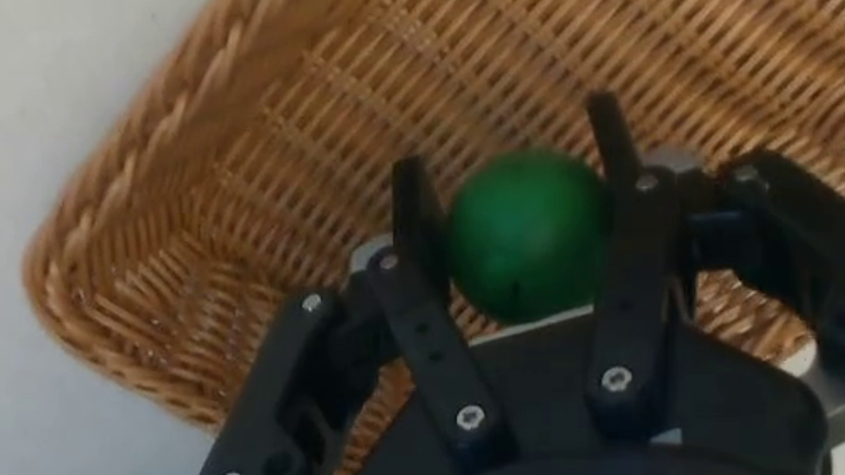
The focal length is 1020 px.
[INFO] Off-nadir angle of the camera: 35 degrees
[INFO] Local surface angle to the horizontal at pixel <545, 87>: 3 degrees
